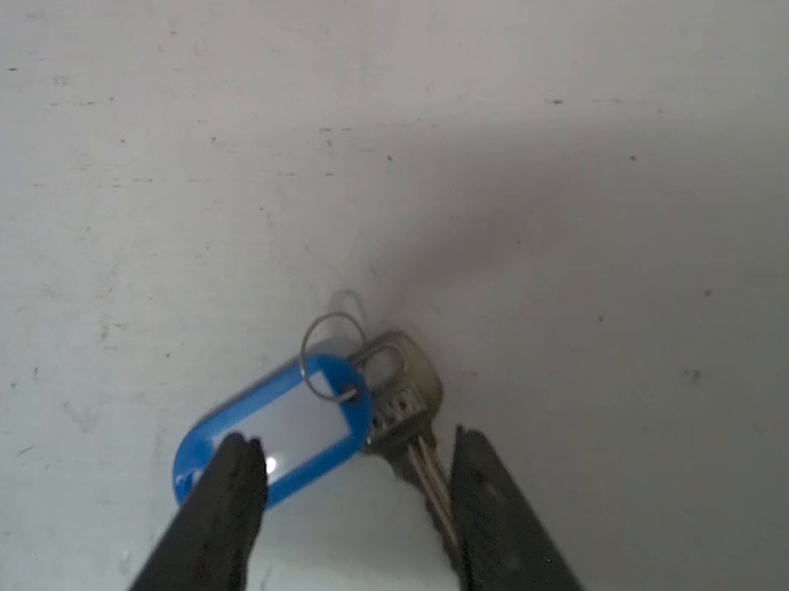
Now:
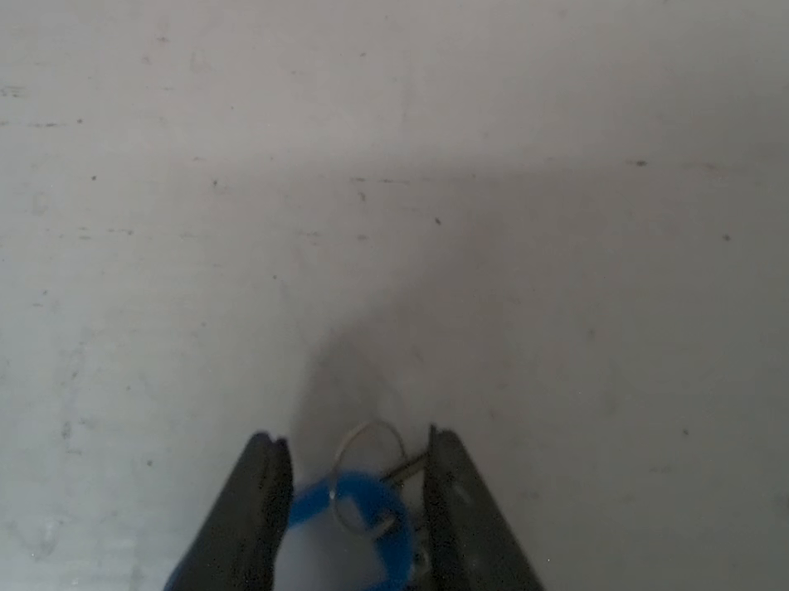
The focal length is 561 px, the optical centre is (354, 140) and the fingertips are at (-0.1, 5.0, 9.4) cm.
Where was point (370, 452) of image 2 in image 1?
[336, 339]
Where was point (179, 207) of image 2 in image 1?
[187, 159]
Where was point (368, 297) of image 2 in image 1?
[335, 220]
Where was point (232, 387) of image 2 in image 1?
[229, 295]
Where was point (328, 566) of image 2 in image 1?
[302, 426]
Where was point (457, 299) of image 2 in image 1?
[406, 219]
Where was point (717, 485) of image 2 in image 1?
[630, 361]
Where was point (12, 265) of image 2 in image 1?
[63, 210]
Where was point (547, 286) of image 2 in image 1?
[481, 205]
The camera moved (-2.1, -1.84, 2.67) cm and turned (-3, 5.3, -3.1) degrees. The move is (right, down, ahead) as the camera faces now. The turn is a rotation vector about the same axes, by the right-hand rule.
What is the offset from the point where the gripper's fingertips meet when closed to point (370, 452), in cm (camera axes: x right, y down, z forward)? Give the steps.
Same point in image 1: (336, 339)
Lens distortion: small
Corrected for the turn = (336, 339) rotated by (3, -5.3, 3.1) degrees = (275, 305)
Disparity in y = 305 - 452 = -147 px
Pixels from centre = 305 - 140 = 165 px
Depth = (focal length * move down - pixels from centre * move ahead) / disparity = (561 * (-1.84) - 165 * 2.67) / (-147) = (-1032.24 - 440.55) / (-147) = -1472.79 / (-147) = 10.0 cm
Right of the camera ~ 0.3 cm
Down from the camera ~ 5.2 cm
Offset = (right, down, depth) - fingertips = (0.3, 5.2, 10.0) - (-0.1, 5.0, 9.4) = (0.4, 0.2, 0.6) cm
Is that point where the fingertips would close? yes
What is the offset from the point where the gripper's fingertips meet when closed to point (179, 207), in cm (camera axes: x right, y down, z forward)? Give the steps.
Same point in image 1: (187, 159)
Lens distortion: small
Corrected for the turn = (187, 159) rotated by (3, -5.3, 3.1) degrees = (129, 119)
Disparity in y = 119 - 207 = -88 px
Pixels from centre = 119 - 140 = -21 px
Depth = (focal length * move down - pixels from centre * move ahead) / disparity = (561 * (-1.84) - (-21) * 2.67) / (-88) = (-1032.24 - (-56.07)) / (-88) = -976.17 / (-88) = 11.1 cm
Right of the camera = (x - centre x) * depth / focal length = (179 - 354) * 11.1 / 561 = -3.5 cm
Down from the camera = (y - centre y) * depth / focal length = (207 - 140) * 11.1 / 561 = 1.3 cm
Offset = (right, down, depth) - fingertips = (-3.5, 1.3, 11.1) - (-0.1, 5.0, 9.4) = (-3.4, -3.7, 1.7) cm
Is that point where the fingertips would close? no
